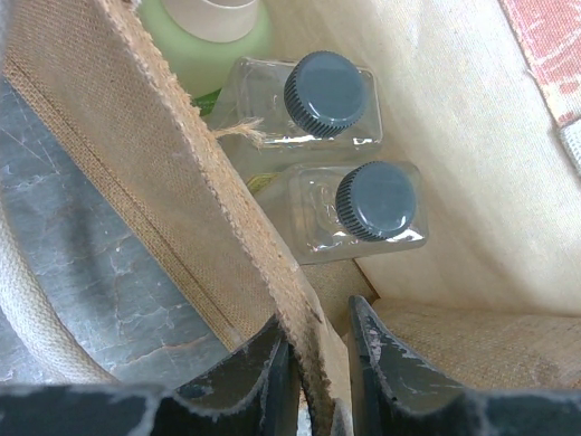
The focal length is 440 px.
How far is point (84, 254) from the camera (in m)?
0.297
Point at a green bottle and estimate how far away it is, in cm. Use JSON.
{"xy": [206, 22], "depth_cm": 19.5}
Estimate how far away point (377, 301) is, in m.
0.351
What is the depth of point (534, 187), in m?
0.213
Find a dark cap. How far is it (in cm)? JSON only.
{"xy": [325, 89], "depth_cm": 18.7}
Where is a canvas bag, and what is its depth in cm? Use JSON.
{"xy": [521, 245], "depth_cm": 23.5}
